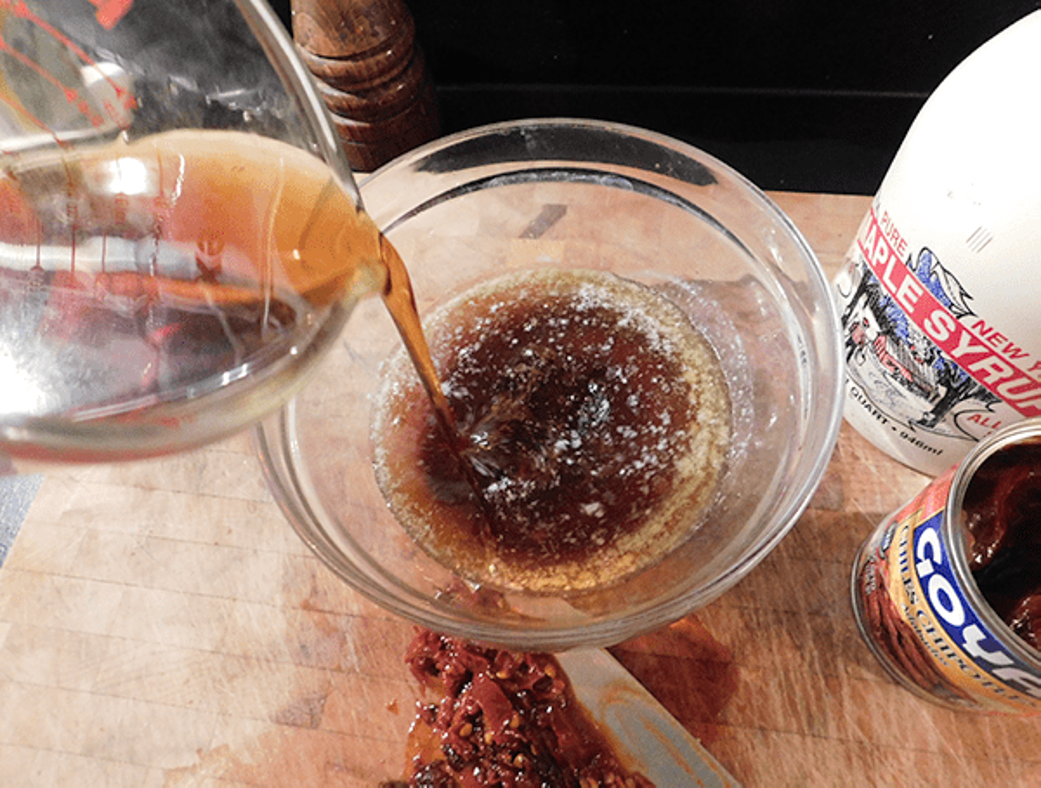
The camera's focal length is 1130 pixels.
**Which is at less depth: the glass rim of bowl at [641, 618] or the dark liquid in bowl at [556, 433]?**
The glass rim of bowl is closest.

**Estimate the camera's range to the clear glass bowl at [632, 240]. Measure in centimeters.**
Somewhere near 38.6cm.

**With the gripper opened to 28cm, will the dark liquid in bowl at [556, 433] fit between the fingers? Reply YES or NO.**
YES

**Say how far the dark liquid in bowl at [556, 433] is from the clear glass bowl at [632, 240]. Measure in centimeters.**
That's roughly 7.6cm.

